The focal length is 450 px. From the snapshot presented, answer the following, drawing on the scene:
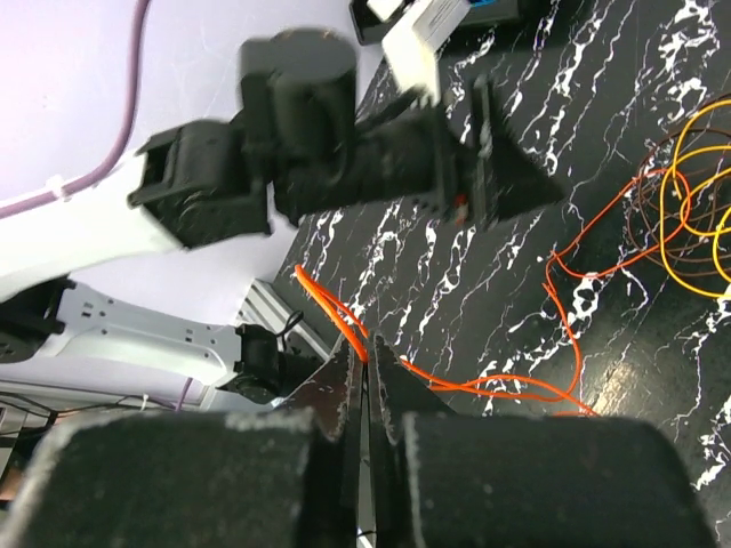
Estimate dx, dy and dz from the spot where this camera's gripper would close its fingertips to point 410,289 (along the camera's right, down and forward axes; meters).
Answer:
(0.053, -0.006, 0.420)

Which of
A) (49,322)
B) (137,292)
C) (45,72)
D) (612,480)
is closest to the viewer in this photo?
(612,480)

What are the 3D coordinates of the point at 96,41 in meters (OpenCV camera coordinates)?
(-0.385, -0.334, 0.623)

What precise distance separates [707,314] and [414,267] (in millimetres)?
317

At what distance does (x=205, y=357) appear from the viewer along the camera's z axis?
0.497 m

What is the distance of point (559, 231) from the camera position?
441mm

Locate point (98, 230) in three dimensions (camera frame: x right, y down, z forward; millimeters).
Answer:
(-189, -34, 309)

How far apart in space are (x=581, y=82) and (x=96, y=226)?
48.0cm

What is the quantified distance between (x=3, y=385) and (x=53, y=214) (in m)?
0.567

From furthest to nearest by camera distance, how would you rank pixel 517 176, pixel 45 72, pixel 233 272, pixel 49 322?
pixel 233 272 → pixel 45 72 → pixel 49 322 → pixel 517 176

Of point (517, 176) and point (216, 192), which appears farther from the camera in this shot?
point (517, 176)

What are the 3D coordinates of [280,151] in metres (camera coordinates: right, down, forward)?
(-0.055, -0.078, 0.274)

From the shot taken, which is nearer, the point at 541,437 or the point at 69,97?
the point at 541,437

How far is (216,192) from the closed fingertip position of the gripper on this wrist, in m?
0.179

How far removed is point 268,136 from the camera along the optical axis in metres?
0.265

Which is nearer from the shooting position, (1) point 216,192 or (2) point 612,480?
(2) point 612,480

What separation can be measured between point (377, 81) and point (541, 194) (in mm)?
546

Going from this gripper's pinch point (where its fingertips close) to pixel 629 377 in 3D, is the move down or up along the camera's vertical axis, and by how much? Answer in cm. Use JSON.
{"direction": "down", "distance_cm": 6.0}

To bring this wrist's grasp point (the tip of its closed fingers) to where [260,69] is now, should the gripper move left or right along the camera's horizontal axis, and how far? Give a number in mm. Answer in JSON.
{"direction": "left", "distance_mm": 57}

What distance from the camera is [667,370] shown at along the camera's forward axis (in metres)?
0.340

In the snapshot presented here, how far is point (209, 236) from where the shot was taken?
30.5 cm

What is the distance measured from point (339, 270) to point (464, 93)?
309 mm

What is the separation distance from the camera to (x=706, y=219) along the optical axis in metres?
0.351

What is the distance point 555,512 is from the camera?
0.030 metres

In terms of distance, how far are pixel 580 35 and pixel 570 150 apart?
0.145m

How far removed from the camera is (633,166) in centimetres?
40.6

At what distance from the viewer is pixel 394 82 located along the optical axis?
2.424 ft
